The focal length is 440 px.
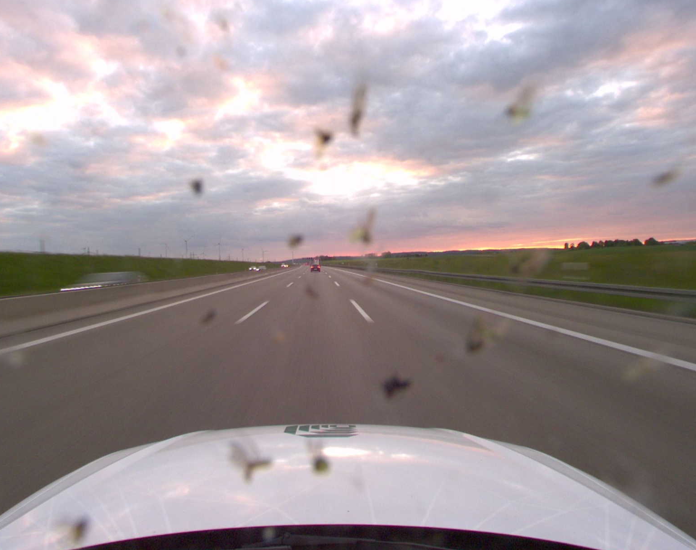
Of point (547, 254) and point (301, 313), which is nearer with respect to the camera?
point (301, 313)

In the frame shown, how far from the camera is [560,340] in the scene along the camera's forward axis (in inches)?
341

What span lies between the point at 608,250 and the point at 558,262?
15.1 ft

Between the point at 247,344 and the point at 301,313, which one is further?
the point at 301,313

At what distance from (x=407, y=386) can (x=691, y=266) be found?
13988mm

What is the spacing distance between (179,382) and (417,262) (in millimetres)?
51984

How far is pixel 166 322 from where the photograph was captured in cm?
1170

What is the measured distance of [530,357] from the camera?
717 cm

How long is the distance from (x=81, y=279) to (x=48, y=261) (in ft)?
13.8

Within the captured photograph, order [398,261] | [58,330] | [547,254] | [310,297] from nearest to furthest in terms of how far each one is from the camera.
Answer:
[58,330], [310,297], [547,254], [398,261]

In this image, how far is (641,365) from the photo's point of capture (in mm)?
6652

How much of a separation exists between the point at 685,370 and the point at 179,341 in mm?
8306

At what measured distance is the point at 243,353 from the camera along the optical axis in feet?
24.7

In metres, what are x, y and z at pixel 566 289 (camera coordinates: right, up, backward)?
(7.54, -0.46, -16.04)

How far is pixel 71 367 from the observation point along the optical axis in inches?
257

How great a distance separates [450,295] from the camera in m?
20.2

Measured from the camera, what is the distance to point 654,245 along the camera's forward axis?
57.4ft

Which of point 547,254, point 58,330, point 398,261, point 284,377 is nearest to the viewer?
point 284,377

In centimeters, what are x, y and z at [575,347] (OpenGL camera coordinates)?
(388, -123, -798)

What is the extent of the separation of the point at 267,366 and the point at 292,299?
1252 centimetres

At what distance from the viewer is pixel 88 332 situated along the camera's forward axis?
9.92 meters

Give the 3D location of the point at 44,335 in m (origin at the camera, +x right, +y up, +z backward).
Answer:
(-6.98, -1.37, -9.57)

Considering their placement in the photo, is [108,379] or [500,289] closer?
[108,379]
